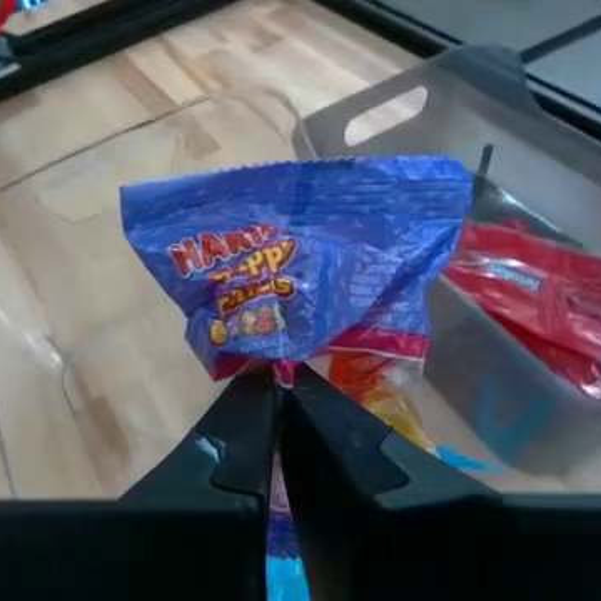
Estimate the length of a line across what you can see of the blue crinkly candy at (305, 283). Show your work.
Real size ≈ 3.7 cm
Edges: (292, 161), (313, 356)
Apparent size = √((313 - 292)² + (356 - 161)²) = 196 px
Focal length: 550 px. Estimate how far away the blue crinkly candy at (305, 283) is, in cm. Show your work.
Depth = focal length × real size / apparent size = 550 × 3.7 / 196 = 10.4 cm
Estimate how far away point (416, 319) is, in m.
0.102
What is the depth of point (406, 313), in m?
0.101
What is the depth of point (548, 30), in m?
1.907
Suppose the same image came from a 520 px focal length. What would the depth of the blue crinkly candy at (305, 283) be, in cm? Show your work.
Depth = focal length × real size / apparent size = 520 × 3.7 / 196 = 9.8 cm
